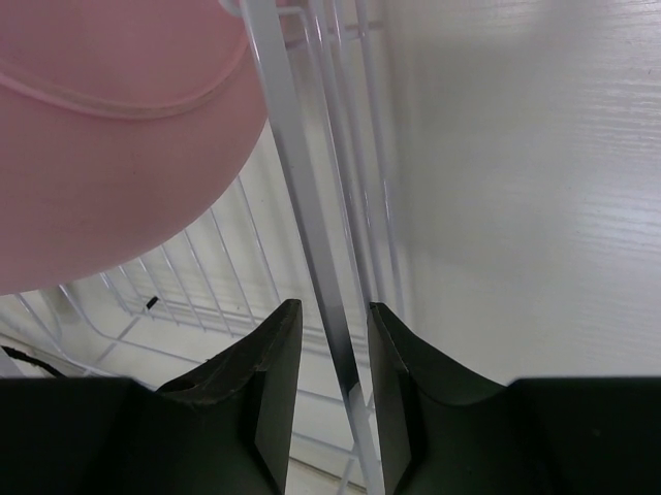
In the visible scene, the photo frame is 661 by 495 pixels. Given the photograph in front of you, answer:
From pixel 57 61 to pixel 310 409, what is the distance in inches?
13.93

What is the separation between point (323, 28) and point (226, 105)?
108 millimetres

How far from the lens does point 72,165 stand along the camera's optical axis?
74mm

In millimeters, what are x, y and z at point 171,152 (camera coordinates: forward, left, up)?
(91, 37, 23)

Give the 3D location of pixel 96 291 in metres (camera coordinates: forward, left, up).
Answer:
(0.424, 0.254, -0.041)

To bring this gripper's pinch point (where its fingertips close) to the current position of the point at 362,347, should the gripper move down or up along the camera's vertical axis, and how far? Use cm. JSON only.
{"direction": "down", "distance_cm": 4.8}

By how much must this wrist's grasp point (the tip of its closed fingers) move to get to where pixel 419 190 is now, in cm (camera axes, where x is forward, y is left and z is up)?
(5.8, -4.4, 5.3)

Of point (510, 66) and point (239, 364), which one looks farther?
point (510, 66)

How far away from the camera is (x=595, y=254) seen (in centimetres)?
18.7

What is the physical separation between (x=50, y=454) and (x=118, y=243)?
69mm

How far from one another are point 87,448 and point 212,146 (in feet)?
0.27

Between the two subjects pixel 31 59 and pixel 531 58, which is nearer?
pixel 31 59

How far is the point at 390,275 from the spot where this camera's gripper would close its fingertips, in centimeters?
10.3

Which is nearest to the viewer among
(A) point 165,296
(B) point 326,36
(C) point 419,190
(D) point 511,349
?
(B) point 326,36

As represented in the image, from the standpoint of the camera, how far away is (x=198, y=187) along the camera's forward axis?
0.10 m

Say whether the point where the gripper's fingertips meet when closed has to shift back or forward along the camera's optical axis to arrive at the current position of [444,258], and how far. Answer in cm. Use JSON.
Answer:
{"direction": "forward", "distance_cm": 7.4}

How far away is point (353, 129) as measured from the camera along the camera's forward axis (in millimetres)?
198

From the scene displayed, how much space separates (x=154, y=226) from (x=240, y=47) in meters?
0.05

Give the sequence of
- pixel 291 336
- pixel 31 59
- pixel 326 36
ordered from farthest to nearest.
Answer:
1. pixel 326 36
2. pixel 291 336
3. pixel 31 59

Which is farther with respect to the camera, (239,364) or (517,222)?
(517,222)

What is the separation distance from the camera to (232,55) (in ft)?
0.32

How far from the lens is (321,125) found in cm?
21.1

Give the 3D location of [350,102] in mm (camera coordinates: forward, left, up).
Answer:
(191, -6, 71)

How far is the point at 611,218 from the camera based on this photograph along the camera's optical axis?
176 millimetres

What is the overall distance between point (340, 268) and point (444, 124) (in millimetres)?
113

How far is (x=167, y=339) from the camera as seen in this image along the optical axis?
41.6 centimetres

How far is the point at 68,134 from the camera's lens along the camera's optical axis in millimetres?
71
